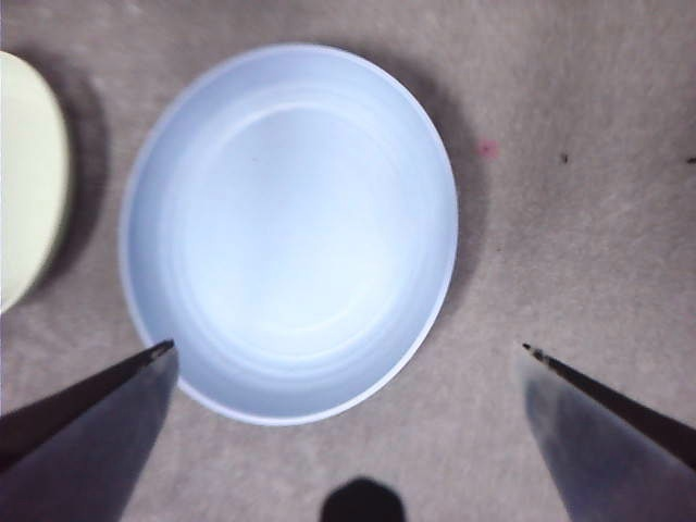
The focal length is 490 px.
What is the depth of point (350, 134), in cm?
27.4
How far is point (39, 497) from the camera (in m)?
0.08
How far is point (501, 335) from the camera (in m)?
0.24
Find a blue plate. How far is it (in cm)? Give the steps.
Location: (288, 231)
Edge pixels: (288, 45), (288, 425)
Span in pixels = 425 - 45 = 380 px
True span ≈ 19.9 cm
Depth = focal length × true span / span in pixels = 490 × 19.9 / 380 = 25.7 cm
